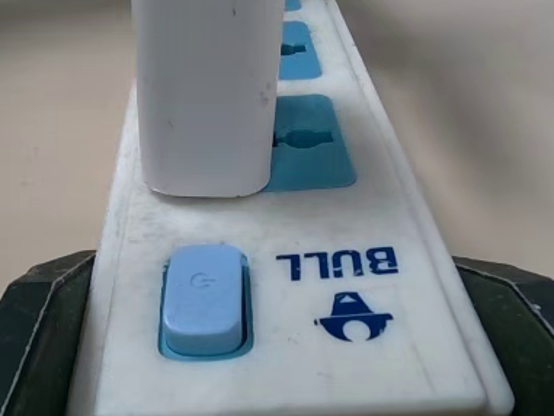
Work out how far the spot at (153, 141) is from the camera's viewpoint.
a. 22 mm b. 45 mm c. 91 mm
c.
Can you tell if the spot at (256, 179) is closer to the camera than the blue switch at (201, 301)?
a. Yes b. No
b.
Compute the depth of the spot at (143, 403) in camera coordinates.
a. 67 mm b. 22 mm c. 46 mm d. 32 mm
a.
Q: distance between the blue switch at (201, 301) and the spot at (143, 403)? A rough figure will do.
15 mm
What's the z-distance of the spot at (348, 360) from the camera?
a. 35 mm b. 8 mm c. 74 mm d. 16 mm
c.
